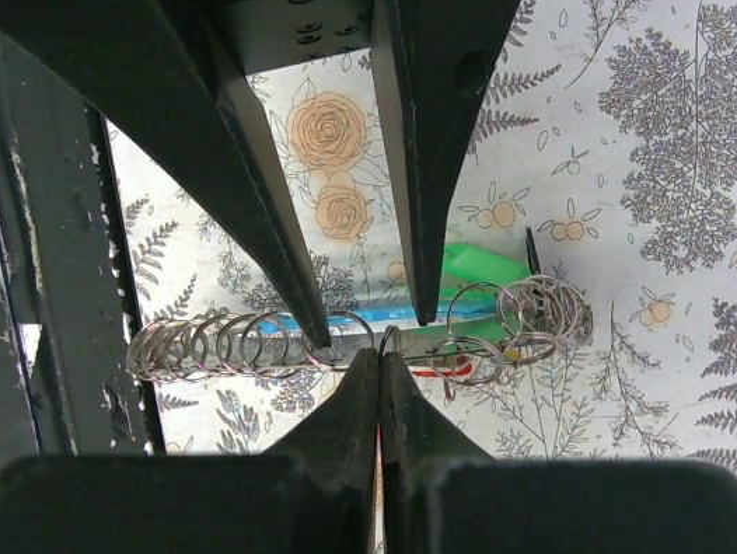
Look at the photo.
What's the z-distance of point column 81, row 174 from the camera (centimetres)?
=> 29.0 centimetres
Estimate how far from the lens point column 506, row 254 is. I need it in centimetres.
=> 27.7 centimetres
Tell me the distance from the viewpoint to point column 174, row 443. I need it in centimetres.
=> 29.6 centimetres
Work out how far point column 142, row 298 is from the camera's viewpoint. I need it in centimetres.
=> 29.2 centimetres
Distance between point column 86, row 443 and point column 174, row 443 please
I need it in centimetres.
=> 4.9 centimetres
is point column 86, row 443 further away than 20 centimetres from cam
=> yes
